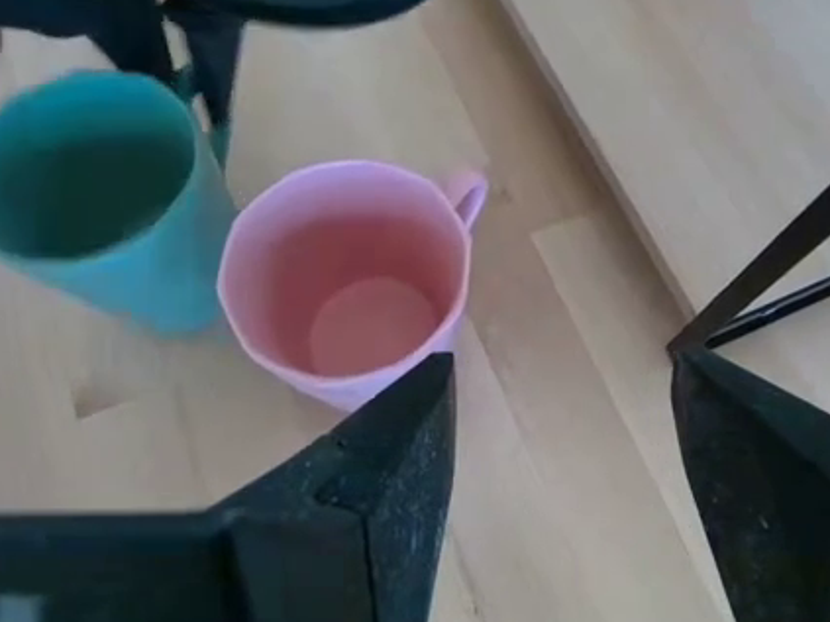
1. If the pink mug at (346, 259) and the green mug at (93, 199) swapped places, which way would the green mug at (93, 199) have to move across the image, left or right?
right
2. Asked to hand over the right-hand one of the two as seen in the picture, which would you give, the pink mug at (346, 259) or the green mug at (93, 199)?
the pink mug
